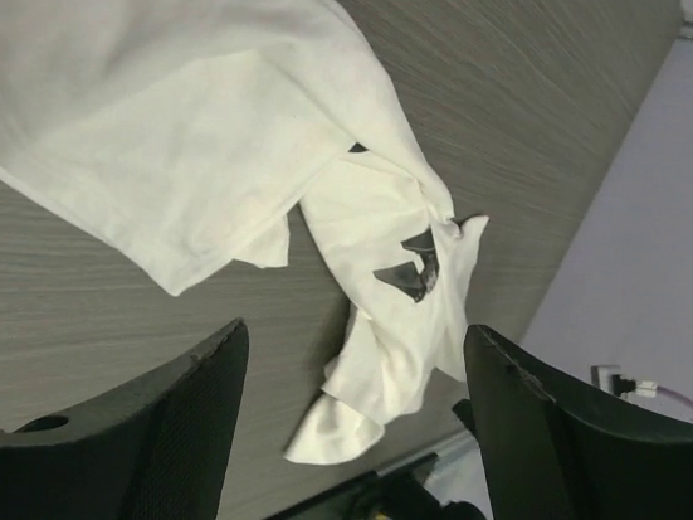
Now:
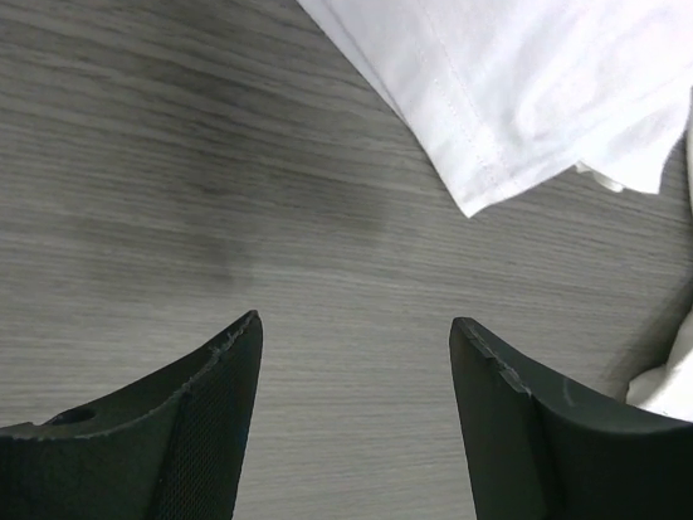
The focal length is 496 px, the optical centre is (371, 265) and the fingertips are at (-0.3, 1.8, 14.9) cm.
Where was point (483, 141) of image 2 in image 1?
[174, 257]
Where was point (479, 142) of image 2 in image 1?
[172, 258]
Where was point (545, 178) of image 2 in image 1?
[215, 270]
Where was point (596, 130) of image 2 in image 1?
[237, 244]
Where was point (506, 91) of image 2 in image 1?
[180, 232]
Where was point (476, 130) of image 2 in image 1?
[168, 253]
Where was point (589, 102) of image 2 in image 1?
[228, 232]
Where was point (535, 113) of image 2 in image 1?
[199, 241]
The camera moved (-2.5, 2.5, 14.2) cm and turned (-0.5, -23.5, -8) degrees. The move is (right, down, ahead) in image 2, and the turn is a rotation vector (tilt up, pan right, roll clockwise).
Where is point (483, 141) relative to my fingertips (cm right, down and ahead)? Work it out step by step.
In image 1: (174, 257)
Lens distortion: small
Corrected for the turn = (174, 257) rotated by (0.5, 23.5, 8) degrees = (389, 242)
Shift in y = 242 − 141 = 101 px
Pixels from centre = 242 − 265 = -23 px
Depth = (focal length × move down − pixels from centre × move ahead) / shift = (496 × 2.5 − (-23) × 14.2) / 101 = (1240 − (-326.6)) / 101 = 1566.6 / 101 = 15.5 cm
Right of the camera = (x − centre x) × depth / focal length = (483 − 371) × 15.5 / 496 = 3.5 cm
Down from the camera = (y − centre y) × depth / focal length = (141 − 265) × 15.5 / 496 = -3.9 cm
From the fingertips = (right, down, depth) − fingertips = (3.5, -3.9, 15.5) − (-0.3, 1.8, 14.9) = (3.8, -5.7, 0.6) cm
Between the fingers? no
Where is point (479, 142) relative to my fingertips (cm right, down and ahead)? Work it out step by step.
In image 1: (172, 258)
Lens distortion: small
Corrected for the turn = (172, 258) rotated by (0.5, 23.5, 8) degrees = (387, 242)
Shift in y = 242 − 142 = 100 px
Pixels from centre = 242 − 265 = -23 px
Depth = (focal length × move down − pixels from centre × move ahead) / shift = (496 × 2.5 − (-23) × 14.2) / 100 = (1240 − (-326.6)) / 100 = 1566.6 / 100 = 15.7 cm
Right of the camera = (x − centre x) × depth / focal length = (479 − 371) × 15.7 / 496 = 3.4 cm
Down from the camera = (y − centre y) × depth / focal length = (142 − 265) × 15.7 / 496 = -3.9 cm
From the fingertips = (right, down, depth) − fingertips = (3.4, -3.9, 15.7) − (-0.3, 1.8, 14.9) = (3.7, -5.7, 0.8) cm
Between the fingers? no
